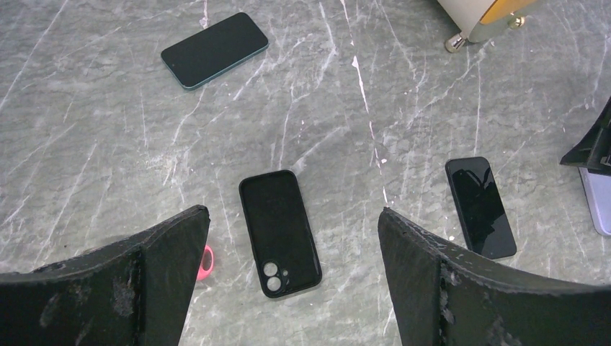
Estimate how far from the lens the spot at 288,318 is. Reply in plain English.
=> The estimated depth of the spot at 288,318 from the camera is 372mm.
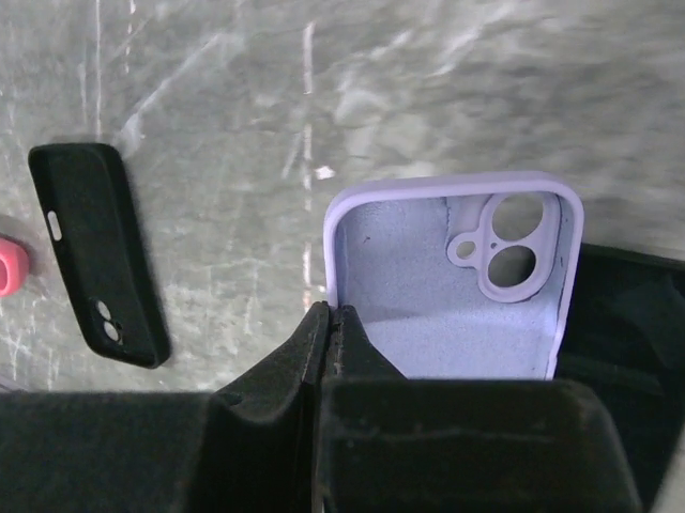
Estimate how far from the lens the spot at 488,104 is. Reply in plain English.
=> The estimated depth of the spot at 488,104 from the camera is 171mm.
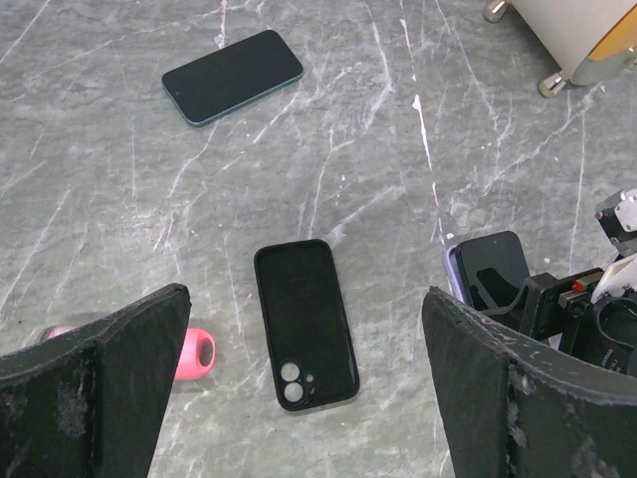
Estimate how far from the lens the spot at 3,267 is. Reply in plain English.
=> The estimated depth of the spot at 3,267 from the camera is 384mm.
